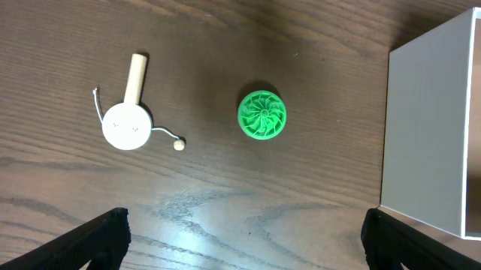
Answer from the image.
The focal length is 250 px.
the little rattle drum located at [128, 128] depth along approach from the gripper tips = 165 mm
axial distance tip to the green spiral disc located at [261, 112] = 166 mm
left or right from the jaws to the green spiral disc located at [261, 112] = right
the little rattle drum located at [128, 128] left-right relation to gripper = left
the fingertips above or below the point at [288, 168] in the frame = below
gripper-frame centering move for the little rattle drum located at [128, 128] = left: 121 mm; down: 35 mm
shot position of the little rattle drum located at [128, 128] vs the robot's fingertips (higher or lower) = higher
